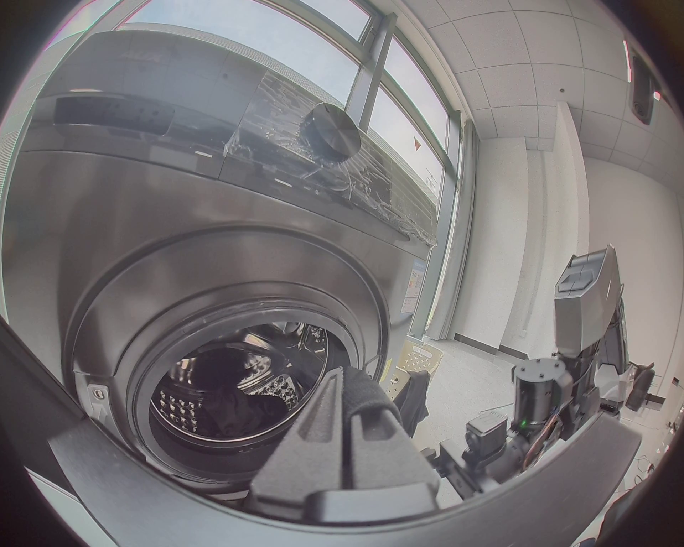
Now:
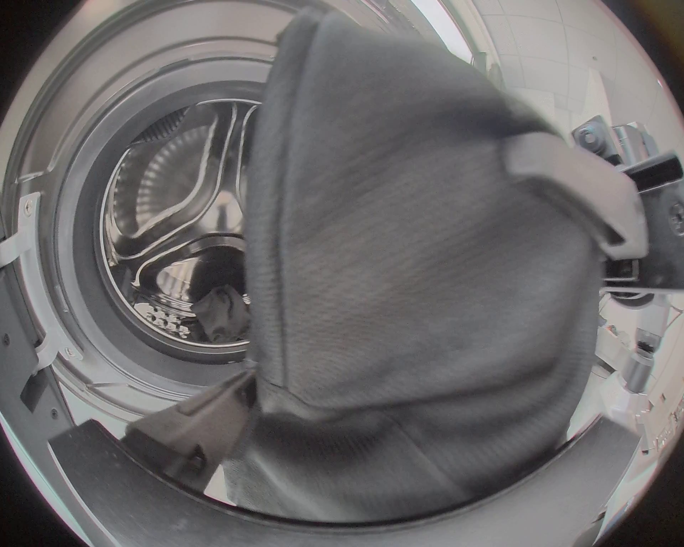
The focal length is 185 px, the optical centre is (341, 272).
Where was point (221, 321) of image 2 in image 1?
[230, 418]
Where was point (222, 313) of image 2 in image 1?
[231, 411]
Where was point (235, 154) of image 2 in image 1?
hidden
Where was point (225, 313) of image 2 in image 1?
[233, 411]
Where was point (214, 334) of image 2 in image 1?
[226, 428]
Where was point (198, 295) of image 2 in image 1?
[203, 383]
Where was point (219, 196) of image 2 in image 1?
hidden
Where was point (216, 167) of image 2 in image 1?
hidden
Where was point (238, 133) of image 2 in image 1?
hidden
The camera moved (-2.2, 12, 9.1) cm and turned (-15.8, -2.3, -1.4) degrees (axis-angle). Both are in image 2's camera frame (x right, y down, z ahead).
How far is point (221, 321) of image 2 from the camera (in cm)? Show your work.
Match in image 1: (230, 418)
Lens distortion: too large to triangulate
Depth by eye ~ 25.9 cm
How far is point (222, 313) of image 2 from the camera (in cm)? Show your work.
Match in image 1: (231, 411)
Lens distortion: too large to triangulate
Depth by eye ~ 27.0 cm
